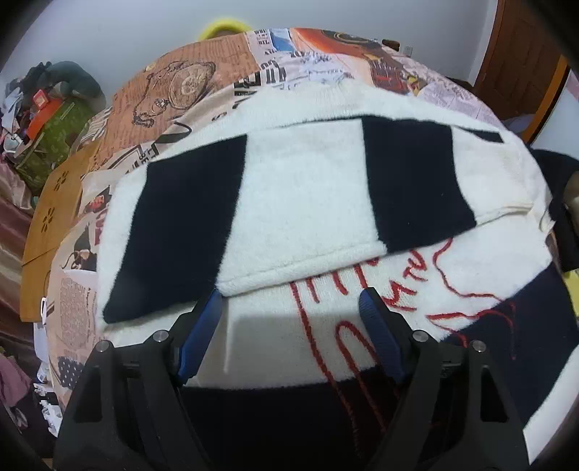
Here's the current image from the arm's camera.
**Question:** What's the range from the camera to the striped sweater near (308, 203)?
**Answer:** 5.8 inches.

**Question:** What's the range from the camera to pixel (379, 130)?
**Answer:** 6.4 inches.

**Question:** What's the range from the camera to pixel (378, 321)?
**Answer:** 3.3 inches.

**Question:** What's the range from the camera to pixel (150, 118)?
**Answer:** 13.8 inches.

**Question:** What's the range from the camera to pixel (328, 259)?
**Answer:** 5.0 inches.

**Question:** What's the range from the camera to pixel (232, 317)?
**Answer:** 4.6 inches.

